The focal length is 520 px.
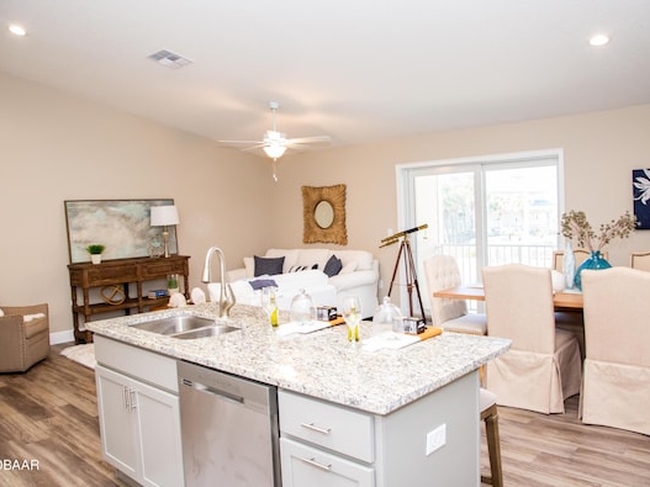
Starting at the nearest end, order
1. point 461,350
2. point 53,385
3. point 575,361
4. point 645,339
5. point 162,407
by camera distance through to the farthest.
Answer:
point 461,350 → point 162,407 → point 645,339 → point 575,361 → point 53,385

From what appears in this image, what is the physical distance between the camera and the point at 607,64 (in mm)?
4095

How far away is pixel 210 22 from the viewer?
4.11 meters

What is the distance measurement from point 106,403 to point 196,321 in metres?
0.64

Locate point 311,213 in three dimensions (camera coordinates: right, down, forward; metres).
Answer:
(-0.20, -0.45, 7.88)

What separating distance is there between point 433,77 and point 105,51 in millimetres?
3064

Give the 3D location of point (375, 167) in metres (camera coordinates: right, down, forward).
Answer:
(0.69, -1.04, 7.03)

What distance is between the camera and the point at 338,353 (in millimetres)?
2044

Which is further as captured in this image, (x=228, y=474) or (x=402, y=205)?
(x=402, y=205)

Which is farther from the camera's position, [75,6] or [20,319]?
[20,319]

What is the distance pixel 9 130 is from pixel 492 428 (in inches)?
238

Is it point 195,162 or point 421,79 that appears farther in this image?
point 195,162

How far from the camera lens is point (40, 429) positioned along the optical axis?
372cm

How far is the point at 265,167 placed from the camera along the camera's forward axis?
8.44 meters

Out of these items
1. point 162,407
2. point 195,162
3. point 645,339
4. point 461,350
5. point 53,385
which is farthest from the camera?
point 195,162

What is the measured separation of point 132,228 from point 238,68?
9.76 feet

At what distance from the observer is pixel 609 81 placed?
441cm

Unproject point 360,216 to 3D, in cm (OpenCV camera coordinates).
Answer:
(50, -38, 726)

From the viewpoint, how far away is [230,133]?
732 cm

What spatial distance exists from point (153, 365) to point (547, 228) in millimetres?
4637

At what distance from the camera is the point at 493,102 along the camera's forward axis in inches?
202

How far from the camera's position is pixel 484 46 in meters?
3.99

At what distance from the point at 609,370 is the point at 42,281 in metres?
5.99
